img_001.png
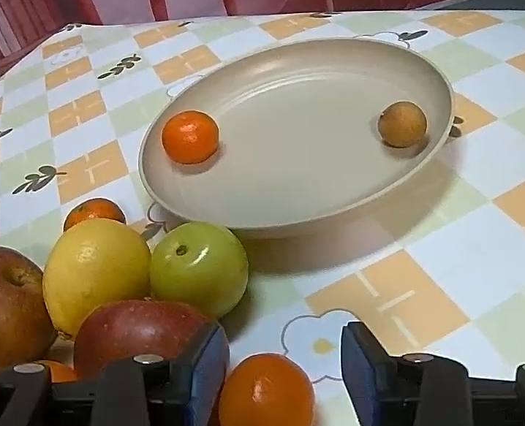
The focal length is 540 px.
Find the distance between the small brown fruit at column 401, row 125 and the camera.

approx. 0.301 metres

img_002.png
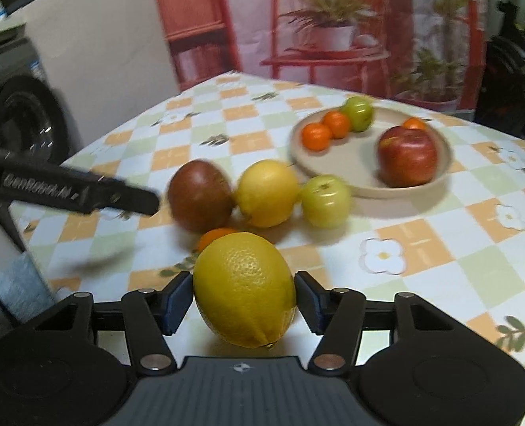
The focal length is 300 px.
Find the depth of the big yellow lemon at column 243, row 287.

approx. 0.119 metres

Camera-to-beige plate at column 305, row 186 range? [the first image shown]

approx. 0.313 metres

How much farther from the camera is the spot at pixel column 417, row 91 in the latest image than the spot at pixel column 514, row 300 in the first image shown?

0.758 metres

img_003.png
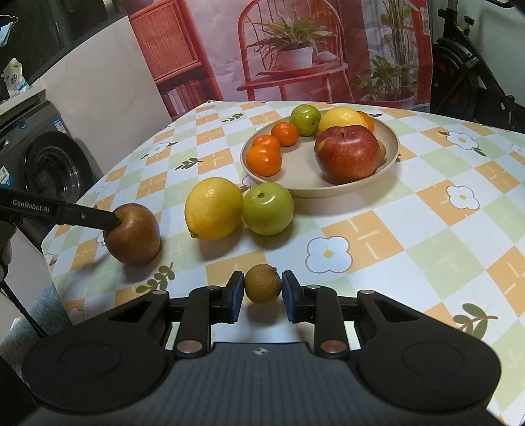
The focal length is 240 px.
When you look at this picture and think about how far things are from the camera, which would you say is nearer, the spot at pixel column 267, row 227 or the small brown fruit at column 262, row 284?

the small brown fruit at column 262, row 284

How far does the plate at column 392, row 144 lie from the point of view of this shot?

approx. 0.254 metres

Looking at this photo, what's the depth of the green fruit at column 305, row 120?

approx. 0.317 metres

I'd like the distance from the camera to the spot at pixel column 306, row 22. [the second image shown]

approx. 0.790 metres

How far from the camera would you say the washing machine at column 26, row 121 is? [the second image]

approx. 0.923 metres

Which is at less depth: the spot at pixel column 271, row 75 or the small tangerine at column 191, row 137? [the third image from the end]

the small tangerine at column 191, row 137

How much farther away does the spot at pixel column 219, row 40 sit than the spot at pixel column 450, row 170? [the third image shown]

approx. 0.463 metres

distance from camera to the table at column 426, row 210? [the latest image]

approx. 0.198 metres

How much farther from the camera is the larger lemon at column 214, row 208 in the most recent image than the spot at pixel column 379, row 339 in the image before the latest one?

0.042 metres

